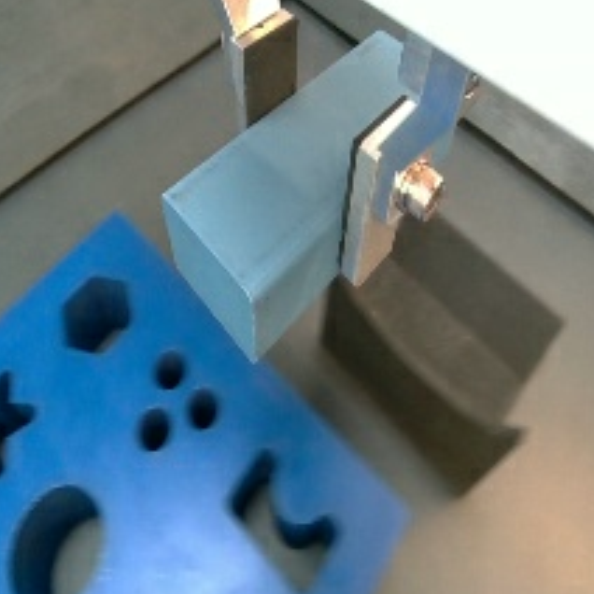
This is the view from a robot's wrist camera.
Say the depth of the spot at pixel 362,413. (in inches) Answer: 11.5 inches.
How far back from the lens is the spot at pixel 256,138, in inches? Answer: 5.7 inches.
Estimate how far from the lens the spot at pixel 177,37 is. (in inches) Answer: 16.5 inches.
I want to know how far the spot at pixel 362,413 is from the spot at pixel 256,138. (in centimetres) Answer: 18.6 centimetres.
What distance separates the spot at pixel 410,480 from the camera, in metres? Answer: 0.276 metres.
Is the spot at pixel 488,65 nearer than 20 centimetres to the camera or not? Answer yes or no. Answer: Yes.
